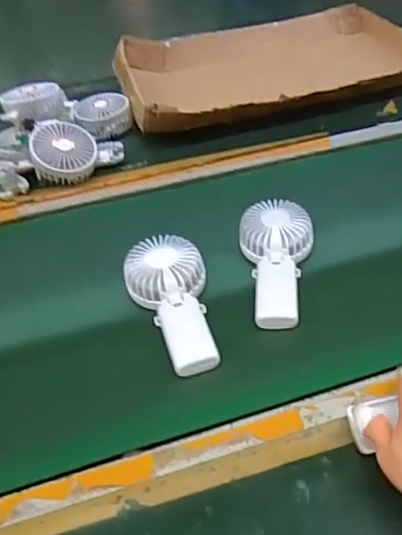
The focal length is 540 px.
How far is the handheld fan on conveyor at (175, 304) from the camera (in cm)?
56.7
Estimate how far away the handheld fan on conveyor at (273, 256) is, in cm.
60.8
